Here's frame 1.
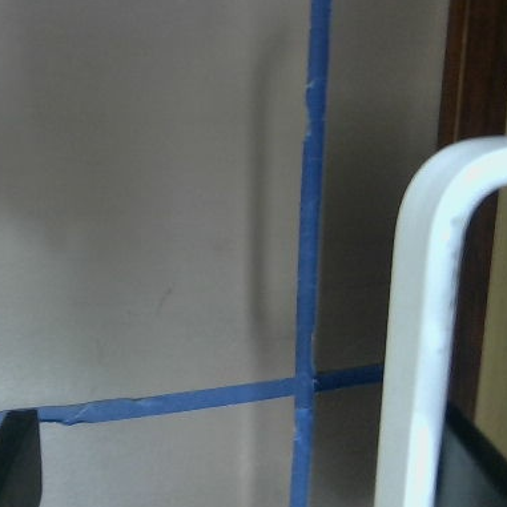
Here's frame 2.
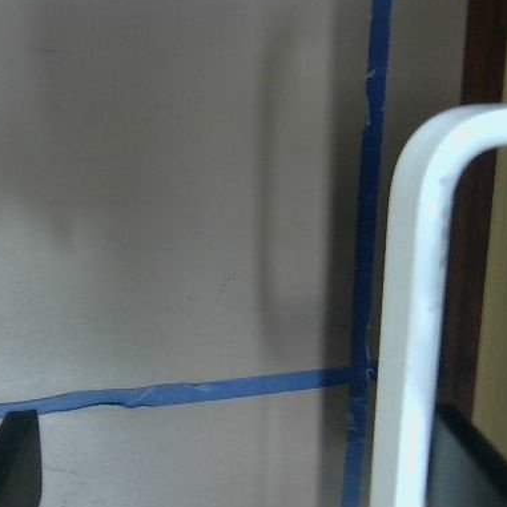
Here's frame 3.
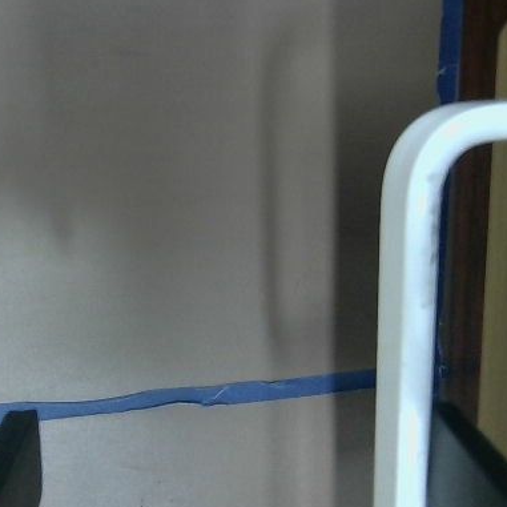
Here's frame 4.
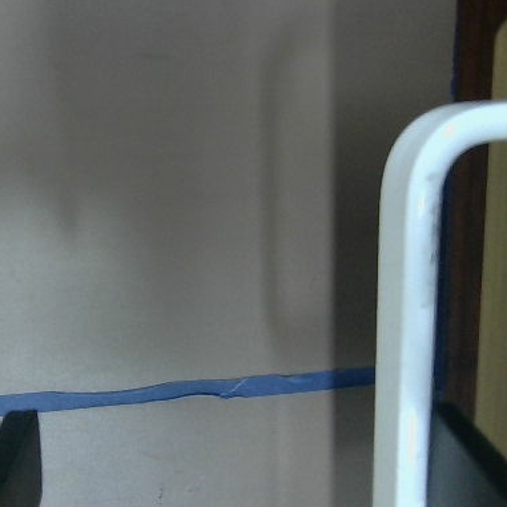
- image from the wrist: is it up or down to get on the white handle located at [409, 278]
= up
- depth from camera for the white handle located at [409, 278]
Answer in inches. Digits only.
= 5.5
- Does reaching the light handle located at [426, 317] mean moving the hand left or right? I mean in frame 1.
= right
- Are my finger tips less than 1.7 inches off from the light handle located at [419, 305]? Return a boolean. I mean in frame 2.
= False
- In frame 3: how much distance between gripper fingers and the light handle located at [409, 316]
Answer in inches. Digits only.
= 2.2
